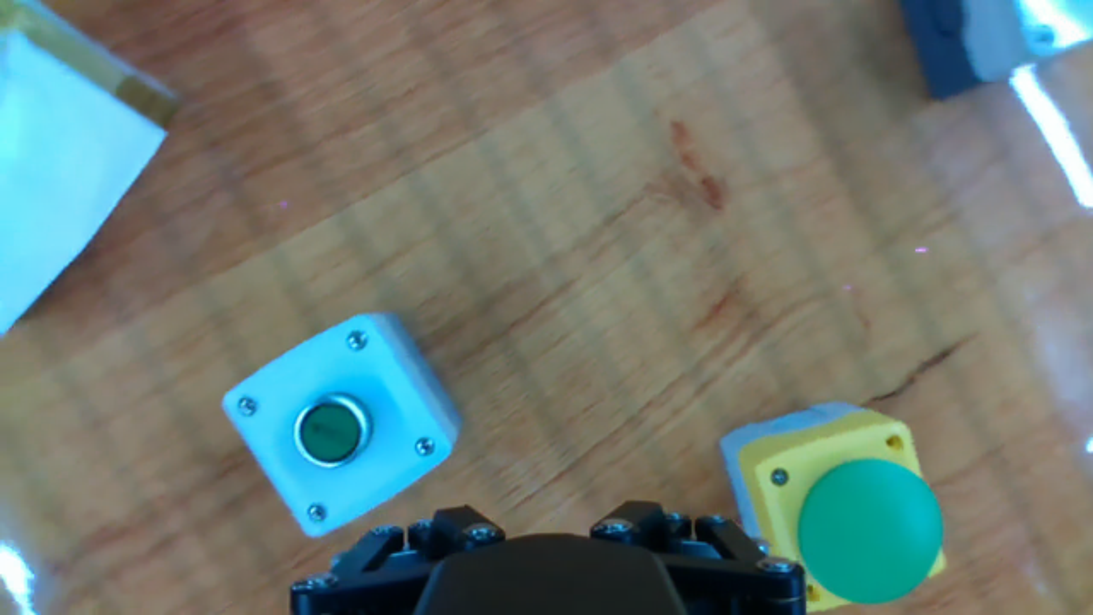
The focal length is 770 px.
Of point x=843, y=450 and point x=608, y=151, point x=608, y=151 is lower.
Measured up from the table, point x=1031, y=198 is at 0 cm.
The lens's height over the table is 39 cm.
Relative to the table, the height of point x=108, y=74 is 5 cm.
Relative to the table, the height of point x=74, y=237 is 6 cm.
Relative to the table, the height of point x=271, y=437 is 7 cm.
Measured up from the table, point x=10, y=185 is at 6 cm.
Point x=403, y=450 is 8 cm above the table.
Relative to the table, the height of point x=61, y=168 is 6 cm.
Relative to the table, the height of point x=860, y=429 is 6 cm.
